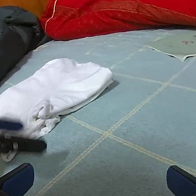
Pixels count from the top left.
Work out how far the surface at (48,89) is from the camera's viewpoint. Answer in a sentence. Answer: The surface at (48,89) has a depth from the camera of 383 mm.
what is distance between the white garment at (58,91) and the surface at (77,36)
Answer in a sentence. Answer: Measured in 3D, the distance from the white garment at (58,91) to the surface at (77,36) is 535 mm.
What distance is the white garment at (58,91) from the camera at? Answer in a sentence. Answer: The white garment at (58,91) is at a depth of 363 mm.
Would the surface at (139,72) be more than 200 mm from the camera in this shot? Answer: Yes
Depth of the surface at (86,32) from the viewer? Answer in a sentence. Answer: The estimated depth of the surface at (86,32) from the camera is 802 mm.
Quick one: depth of the surface at (77,36)? Answer in a sentence. Answer: The estimated depth of the surface at (77,36) from the camera is 838 mm.
For this image, determine the depth of the surface at (42,18). Answer in a sentence. Answer: Looking through the camera, the surface at (42,18) is about 959 mm away.
